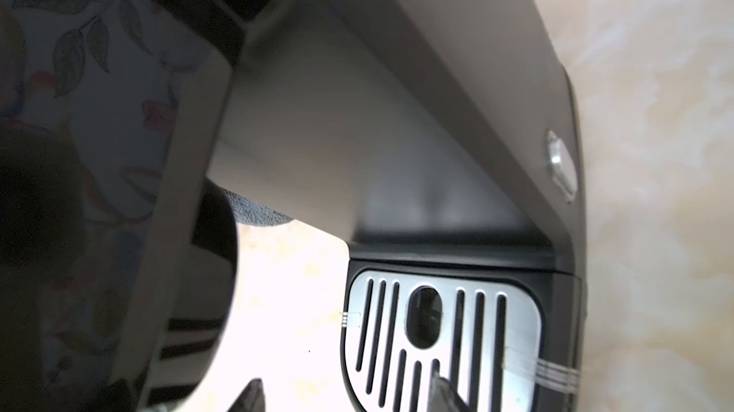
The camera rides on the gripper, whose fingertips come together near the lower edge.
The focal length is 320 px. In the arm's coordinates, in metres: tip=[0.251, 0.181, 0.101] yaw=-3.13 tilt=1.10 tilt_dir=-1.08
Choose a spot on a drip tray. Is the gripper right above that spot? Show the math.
Drip tray: pixel (485, 340)
Going straight down, the gripper lands at: (475, 394)
Offset right in the picture ≈ 0.016 m
Offset up in the picture ≈ 0.021 m
Picture right, in the arm's axes = (cos(yaw), sin(yaw)) = (cos(-3.13), sin(-3.13)) = (-1.000, -0.012)
Picture up, in the arm's axes = (-sin(yaw), cos(yaw)) = (0.012, -1.000)
Move = offset right * picture right + offset up * picture up = 0.016 * (-1.000, -0.012) + 0.021 * (0.012, -1.000) = (-0.016, -0.021) m
Target = tip + move = (0.251, 0.181) + (-0.016, -0.021) = (0.235, 0.160) m
Length of the move = sqrt((-0.016)^2 + (-0.021)^2) = 0.026 m
Lined up (within 0.02 m)? 0.026 >= 0.02, so no
